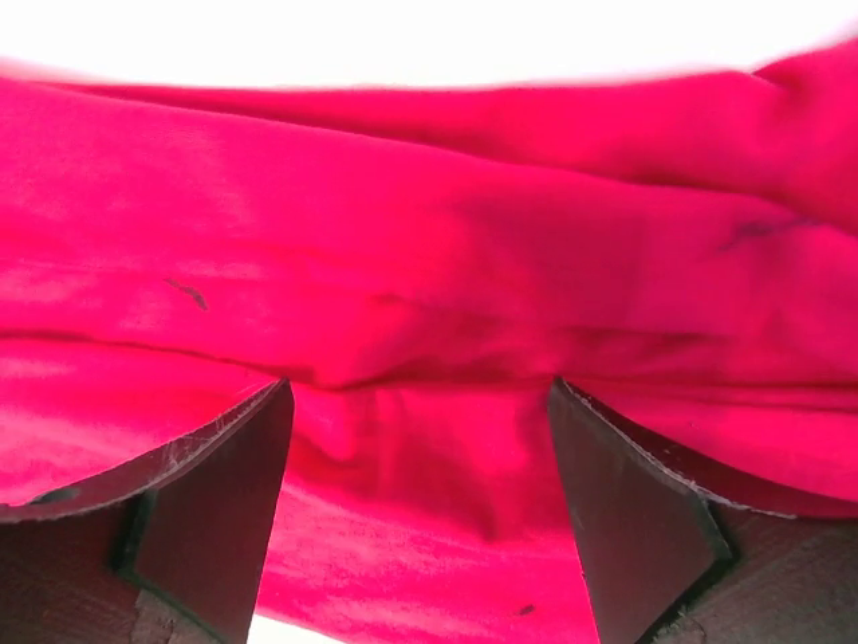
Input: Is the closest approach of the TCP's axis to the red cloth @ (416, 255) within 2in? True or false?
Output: true
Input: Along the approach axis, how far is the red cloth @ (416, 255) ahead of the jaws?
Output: 0.030m
